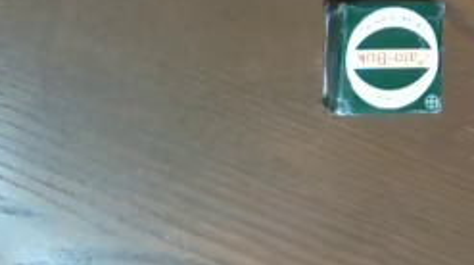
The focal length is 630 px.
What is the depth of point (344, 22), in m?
0.338
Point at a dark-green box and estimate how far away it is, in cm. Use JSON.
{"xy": [384, 33], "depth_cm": 34.1}
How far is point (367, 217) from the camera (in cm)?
37.4
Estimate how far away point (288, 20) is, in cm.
35.7
